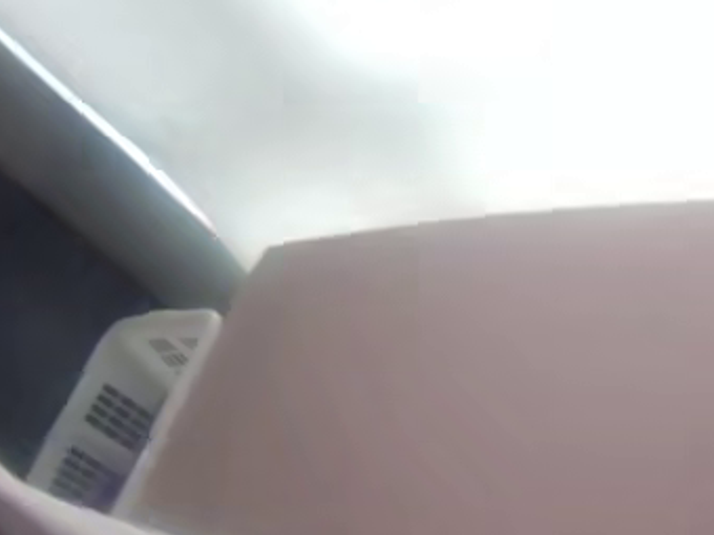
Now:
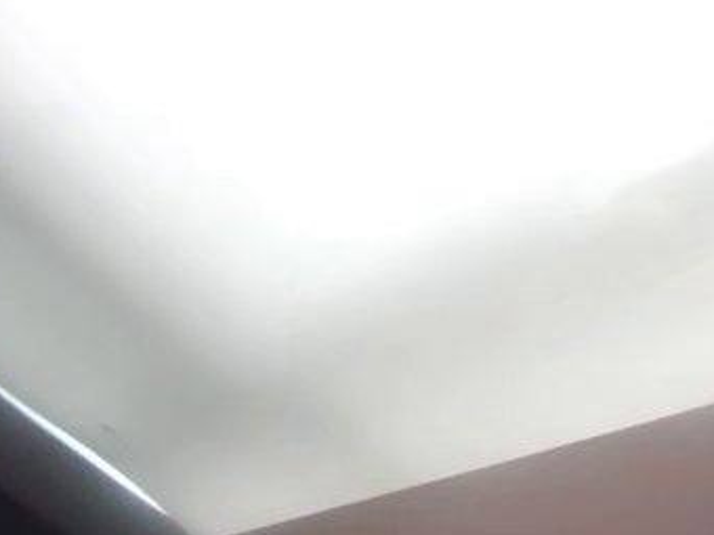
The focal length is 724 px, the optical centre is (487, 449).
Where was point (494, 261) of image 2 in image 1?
[632, 14]
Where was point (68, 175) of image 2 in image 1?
out of view
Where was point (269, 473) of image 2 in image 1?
[327, 185]
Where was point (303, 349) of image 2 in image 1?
[404, 62]
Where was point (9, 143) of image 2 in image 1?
out of view
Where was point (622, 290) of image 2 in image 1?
out of view
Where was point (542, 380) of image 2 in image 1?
[642, 139]
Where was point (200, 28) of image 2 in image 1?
out of view
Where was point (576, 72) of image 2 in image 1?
out of view
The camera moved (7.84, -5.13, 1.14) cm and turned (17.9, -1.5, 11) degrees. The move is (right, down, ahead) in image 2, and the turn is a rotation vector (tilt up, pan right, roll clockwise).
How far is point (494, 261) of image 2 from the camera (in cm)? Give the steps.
Match in image 1: (632, 14)
Lens distortion: too large to triangulate
Depth ≈ 62.6 cm
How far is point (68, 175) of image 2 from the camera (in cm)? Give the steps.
Match in image 1: out of view, so can't triangulate
Depth ≈ 64.0 cm
